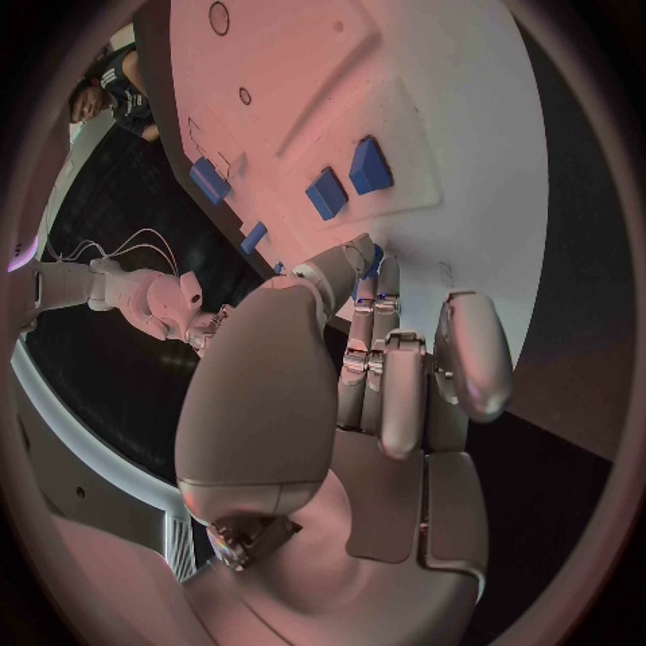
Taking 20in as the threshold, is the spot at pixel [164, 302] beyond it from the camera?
No.
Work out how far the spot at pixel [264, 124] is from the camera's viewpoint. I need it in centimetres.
10.1cm.
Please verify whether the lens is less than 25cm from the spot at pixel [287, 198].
Yes.
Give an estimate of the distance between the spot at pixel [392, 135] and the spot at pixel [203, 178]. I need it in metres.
0.253m.
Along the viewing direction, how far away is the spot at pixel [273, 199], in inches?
7.3in.
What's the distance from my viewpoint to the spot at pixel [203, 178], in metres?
0.192m.
